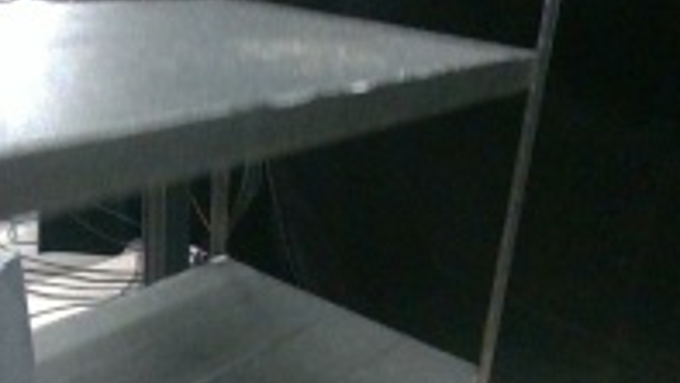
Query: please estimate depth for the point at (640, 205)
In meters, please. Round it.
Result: 1.09
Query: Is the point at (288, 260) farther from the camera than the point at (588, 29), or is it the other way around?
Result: point at (288, 260)
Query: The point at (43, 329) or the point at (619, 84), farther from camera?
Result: point at (619, 84)
